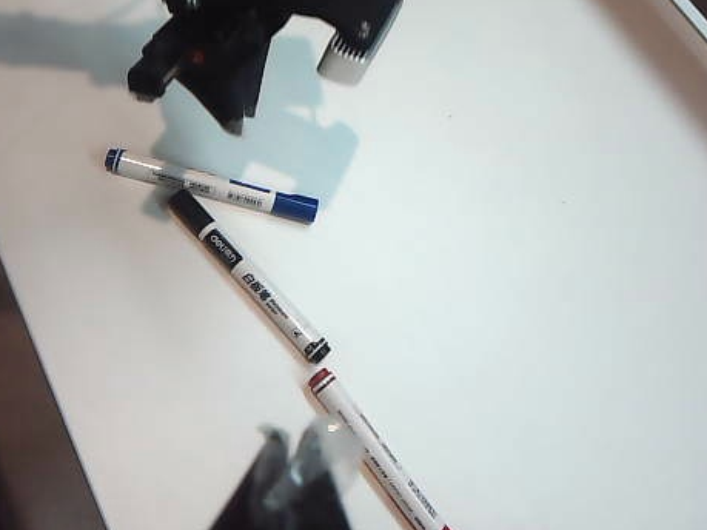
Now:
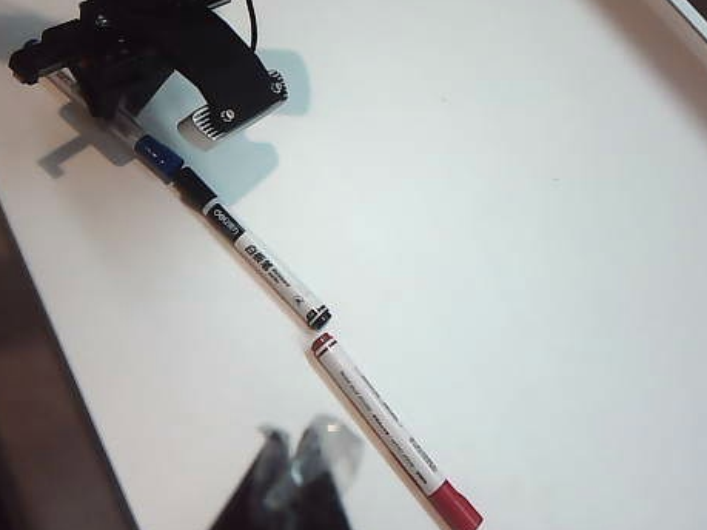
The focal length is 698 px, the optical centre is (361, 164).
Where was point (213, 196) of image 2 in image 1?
[210, 221]
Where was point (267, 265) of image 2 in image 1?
[265, 295]
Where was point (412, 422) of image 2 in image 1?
[410, 466]
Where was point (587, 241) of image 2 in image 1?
[595, 268]
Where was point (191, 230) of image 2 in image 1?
[189, 256]
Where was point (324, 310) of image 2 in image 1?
[323, 343]
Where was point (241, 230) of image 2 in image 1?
[238, 257]
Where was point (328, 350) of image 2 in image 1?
[327, 386]
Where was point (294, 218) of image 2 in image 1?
[294, 243]
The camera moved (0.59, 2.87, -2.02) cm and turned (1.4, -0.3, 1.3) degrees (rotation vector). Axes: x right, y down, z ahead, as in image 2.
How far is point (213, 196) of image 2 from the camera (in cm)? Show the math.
Match in image 1: (210, 221)
Lens distortion: small
Corrected for the turn = (210, 221) rotated by (-1.4, 0.3, -1.3) degrees = (215, 242)
Disparity in y = 242 − 196 = 46 px
Pixels from centre = 242 − 164 = 78 px
Depth = (focal length × move down − pixels from centre × move ahead) / disparity = (698 × 2.87 − 78 × (-2.02)) / 46 = (2003.26 − (-157.56)) / 46 = 2160.82 / 46 = 47.0 cm
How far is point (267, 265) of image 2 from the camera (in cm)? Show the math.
Match in image 1: (265, 295)
Lens distortion: small
Corrected for the turn = (265, 295) rotated by (-1.4, 0.3, -1.3) degrees = (271, 315)
Disparity in y = 315 − 265 = 50 px
Pixels from centre = 315 − 164 = 151 px
Depth = (focal length × move down − pixels from centre × move ahead) / disparity = (698 × 2.87 − 151 × (-2.02)) / 50 = (2003.26 − (-305.02)) / 50 = 2308.28 / 50 = 46.2 cm
